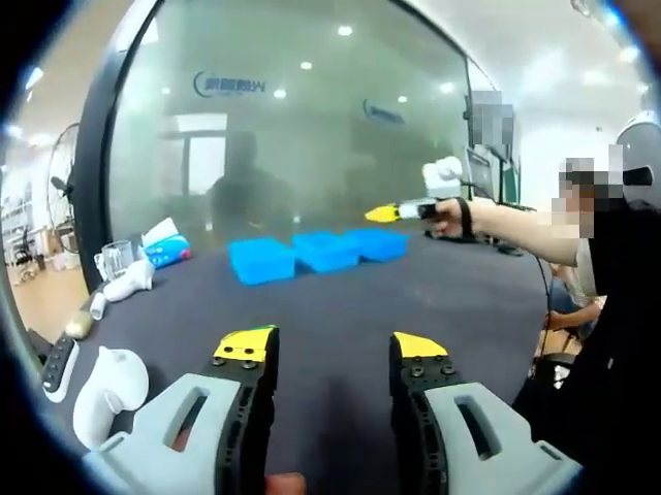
**the depth at pixel <233, 304>, in mm? Return JSON.**
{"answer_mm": 314}

**distance from camera to pixel <363, 341>, in mm? Return JSON.**
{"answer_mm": 245}

**closer to camera: pixel <238, 103> or pixel <285, 260>? Return JSON.**
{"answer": "pixel <285, 260>"}

